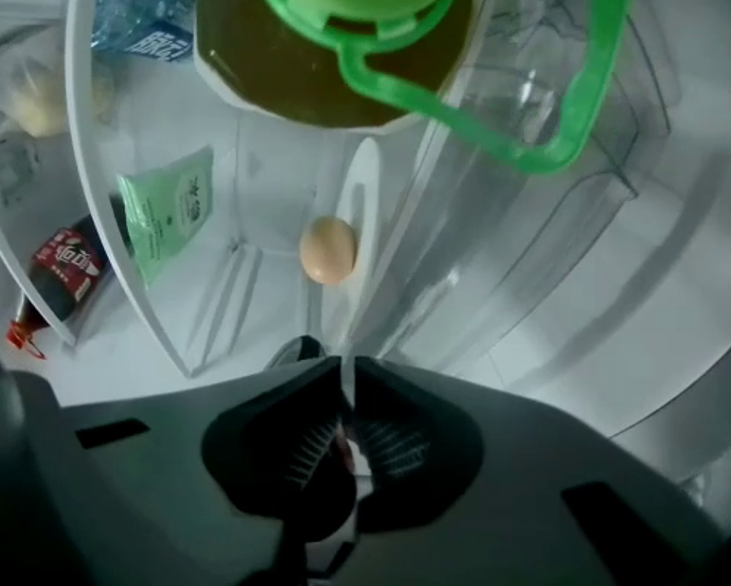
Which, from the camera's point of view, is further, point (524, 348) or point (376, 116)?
point (524, 348)

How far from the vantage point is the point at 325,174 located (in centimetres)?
32.4

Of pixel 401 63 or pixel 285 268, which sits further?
pixel 285 268

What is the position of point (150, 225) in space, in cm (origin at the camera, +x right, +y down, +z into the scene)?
(-17.2, -4.7, 12.7)

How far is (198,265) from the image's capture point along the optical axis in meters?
0.341

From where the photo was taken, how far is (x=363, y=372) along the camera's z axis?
4.10 inches

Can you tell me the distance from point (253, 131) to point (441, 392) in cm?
38.3

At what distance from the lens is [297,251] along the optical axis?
1.442 feet

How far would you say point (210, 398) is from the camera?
2.50 inches

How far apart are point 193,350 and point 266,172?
0.293m

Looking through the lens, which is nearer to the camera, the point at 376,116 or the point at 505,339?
the point at 376,116

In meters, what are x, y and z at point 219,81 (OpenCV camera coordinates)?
(-0.047, -0.067, 0.043)

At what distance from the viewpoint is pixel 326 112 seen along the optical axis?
2.21 inches

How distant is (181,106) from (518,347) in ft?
1.749

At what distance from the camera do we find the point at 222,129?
242 mm

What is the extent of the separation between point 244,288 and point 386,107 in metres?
0.361

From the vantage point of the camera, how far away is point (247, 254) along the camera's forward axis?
39.2 cm

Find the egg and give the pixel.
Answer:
[328, 248]
